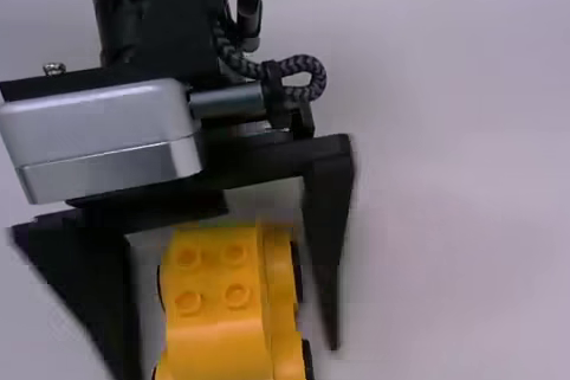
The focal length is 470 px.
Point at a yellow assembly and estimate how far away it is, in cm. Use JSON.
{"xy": [233, 375], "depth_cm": 15.9}
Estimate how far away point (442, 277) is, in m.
0.228
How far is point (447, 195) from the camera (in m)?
0.253
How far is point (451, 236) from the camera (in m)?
0.241
